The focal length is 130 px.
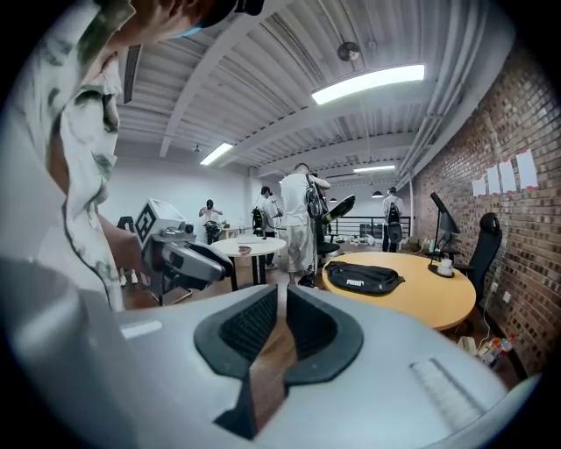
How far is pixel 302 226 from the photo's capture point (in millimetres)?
1582

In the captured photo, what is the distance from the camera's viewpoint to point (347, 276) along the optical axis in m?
0.637

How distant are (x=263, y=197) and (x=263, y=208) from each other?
0.258 metres

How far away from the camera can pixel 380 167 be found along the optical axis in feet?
10.643

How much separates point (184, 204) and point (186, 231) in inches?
158.08

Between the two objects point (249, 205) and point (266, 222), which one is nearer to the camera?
point (266, 222)

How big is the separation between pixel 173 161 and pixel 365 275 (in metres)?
4.655

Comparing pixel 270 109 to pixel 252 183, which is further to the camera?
pixel 252 183

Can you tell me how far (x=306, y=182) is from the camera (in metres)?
1.650

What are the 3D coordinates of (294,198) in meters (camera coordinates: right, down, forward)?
(0.159, -0.279, 1.657)

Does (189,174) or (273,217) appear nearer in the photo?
(273,217)

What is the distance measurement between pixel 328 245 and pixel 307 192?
4.134 ft

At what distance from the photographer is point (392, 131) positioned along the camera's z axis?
220.2 centimetres

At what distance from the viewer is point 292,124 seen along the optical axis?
2.193 meters

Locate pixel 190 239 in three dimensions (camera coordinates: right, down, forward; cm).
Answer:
(-18.1, 3.8, 23.0)

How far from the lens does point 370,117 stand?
79.29 inches

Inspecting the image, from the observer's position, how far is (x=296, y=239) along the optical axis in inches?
64.96
